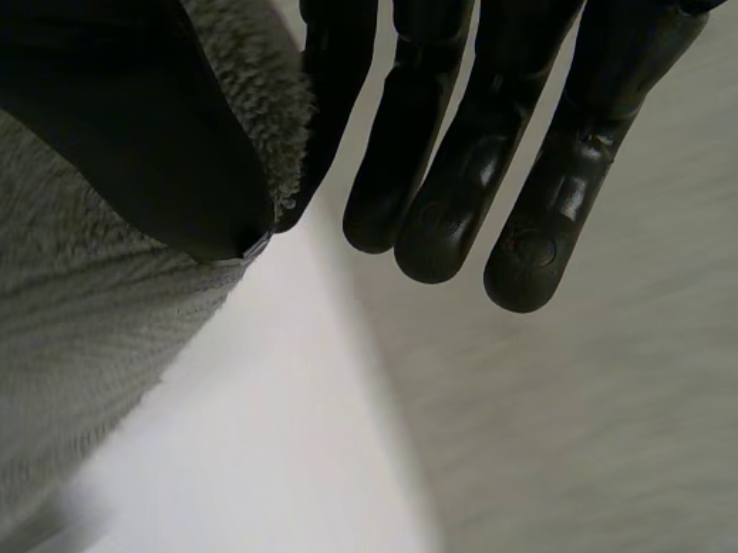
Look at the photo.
farther from camera (point 279,366 vs point 371,380) ... Point 371,380
foreground pick, point 150,432 vs point 404,435 ... Point 150,432
point 725,68 distance from viewpoint ... 48 cm
distance from point 150,432 to point 343,327 ... 24 cm
point 343,327 z-depth ... 52 cm
point 279,366 / point 371,380 distance ... 14 cm
